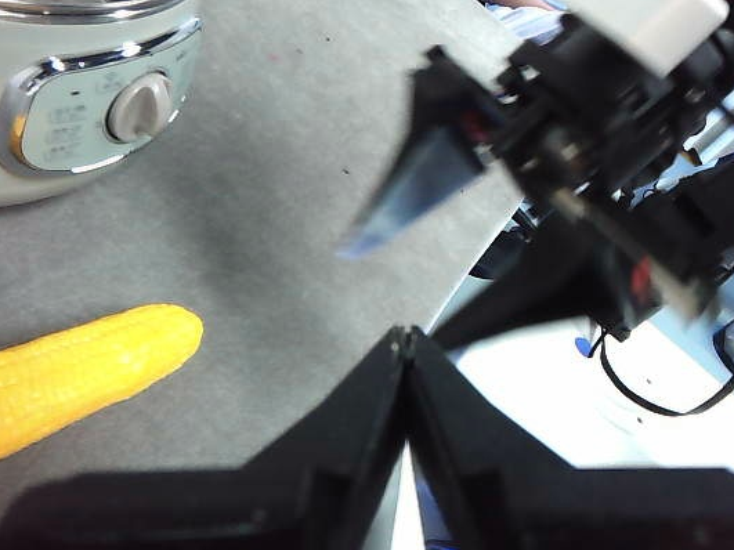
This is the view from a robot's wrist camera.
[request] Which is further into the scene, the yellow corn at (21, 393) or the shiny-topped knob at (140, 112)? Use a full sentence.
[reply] Ranking the yellow corn at (21, 393) and the shiny-topped knob at (140, 112) by depth, the farther comes out as the shiny-topped knob.
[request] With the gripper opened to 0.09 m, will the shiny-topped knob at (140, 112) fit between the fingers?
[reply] Yep
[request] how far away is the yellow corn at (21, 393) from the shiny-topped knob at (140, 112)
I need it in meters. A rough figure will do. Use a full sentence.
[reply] The estimated distance from the yellow corn at (21, 393) to the shiny-topped knob at (140, 112) is 0.14 m.
